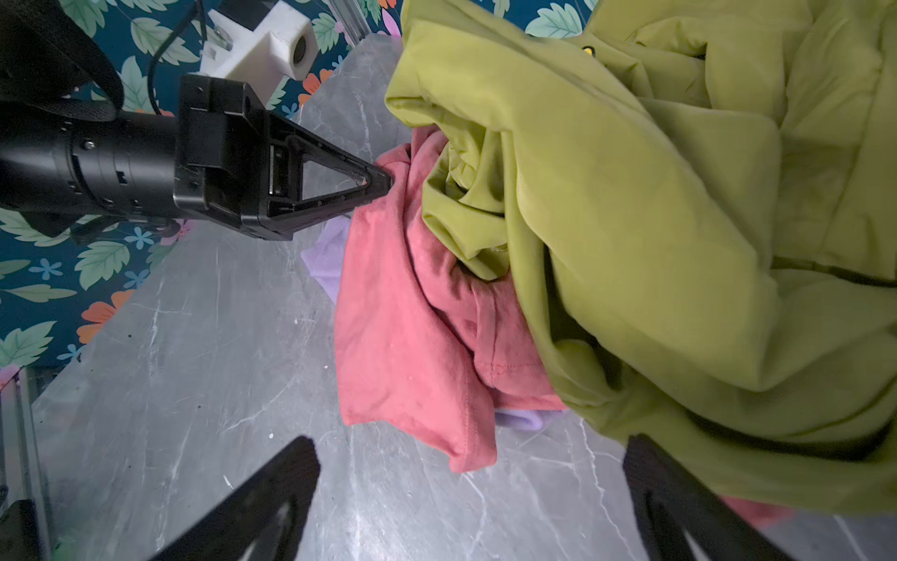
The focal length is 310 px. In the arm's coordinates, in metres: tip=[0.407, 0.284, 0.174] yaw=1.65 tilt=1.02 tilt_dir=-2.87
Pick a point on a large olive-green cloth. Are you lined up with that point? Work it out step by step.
Large olive-green cloth: pixel (668, 168)
Spot straight below the gripper: (529, 458)
Error right in the image ~ 0.072 m
Error up in the image ~ 0.069 m
Image right, in the arm's axes = (cos(yaw), sin(yaw)) = (cos(1.65), sin(1.65)) = (-0.079, 0.997)
Image up, in the arm's axes = (-sin(yaw), cos(yaw)) = (-0.997, -0.079)
Move = error right * image right + error up * image up = 0.072 * (-0.079, 0.997) + 0.069 * (-0.997, -0.079) = (-0.074, 0.066) m
Target = tip + move = (0.407, 0.284) + (-0.074, 0.066) = (0.333, 0.350) m
Length of the move = sqrt((-0.074)**2 + 0.066**2) = 0.099 m
Lined up (within 0.02 m)? 0.099 >= 0.02, so no
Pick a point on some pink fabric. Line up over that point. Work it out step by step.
Pink fabric: pixel (437, 357)
Spot straight below the gripper: (529, 458)
Error right in the image ~ -0.037 m
Error up in the image ~ 0.048 m
Image right, in the arm's axes = (cos(yaw), sin(yaw)) = (cos(1.65), sin(1.65)) = (-0.079, 0.997)
Image up, in the arm's axes = (-sin(yaw), cos(yaw)) = (-0.997, -0.079)
Move = error right * image right + error up * image up = -0.037 * (-0.079, 0.997) + 0.048 * (-0.997, -0.079) = (-0.045, -0.041) m
Target = tip + move = (0.407, 0.284) + (-0.045, -0.041) = (0.362, 0.243) m
Length of the move = sqrt((-0.045)**2 + (-0.041)**2) = 0.061 m
Already lined up (within 0.02 m)? 0.061 >= 0.02, so no
